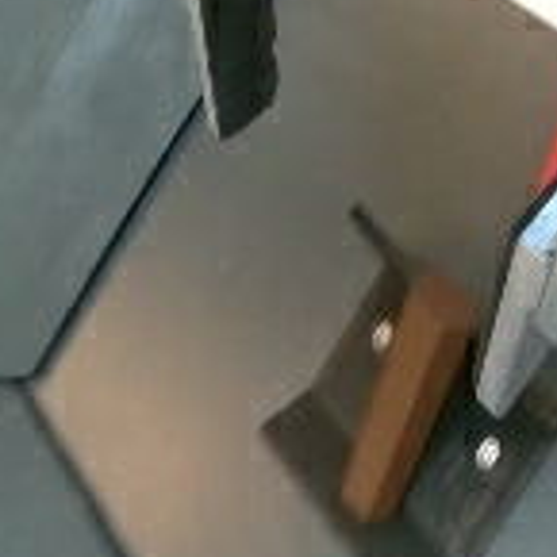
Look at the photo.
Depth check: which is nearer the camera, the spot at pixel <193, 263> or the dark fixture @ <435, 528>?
The dark fixture @ <435, 528>

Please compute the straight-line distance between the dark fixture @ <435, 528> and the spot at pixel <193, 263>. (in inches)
Approx. 8.1 in

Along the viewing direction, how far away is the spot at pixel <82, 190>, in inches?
Approx. 17.0 in

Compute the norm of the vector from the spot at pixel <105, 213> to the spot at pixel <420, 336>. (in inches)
Approx. 10.3 in

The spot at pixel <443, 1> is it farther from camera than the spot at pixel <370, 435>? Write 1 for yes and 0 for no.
1

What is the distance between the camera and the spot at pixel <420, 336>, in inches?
Approx. 10.1 in

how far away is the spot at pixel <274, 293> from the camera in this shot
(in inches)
Approx. 15.2 in

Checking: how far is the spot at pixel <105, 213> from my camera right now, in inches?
Approx. 17.2 in

